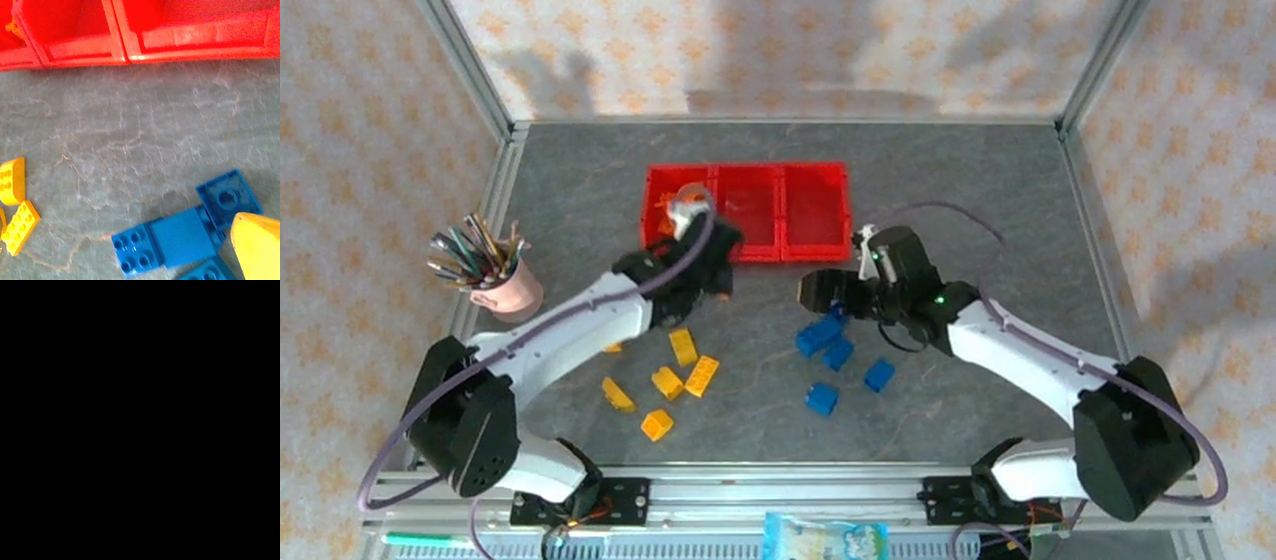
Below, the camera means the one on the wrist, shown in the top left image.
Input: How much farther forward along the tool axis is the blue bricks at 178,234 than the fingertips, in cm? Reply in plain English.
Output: The fingertips would draw even with the blue bricks at 178,234 after a forward move of 4.5 cm.
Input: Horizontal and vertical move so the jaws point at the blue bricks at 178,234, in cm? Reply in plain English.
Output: Aiming the tool tip at the blue bricks at 178,234 without moving forward requires 4.3 cm to the right and 5.8 cm down.
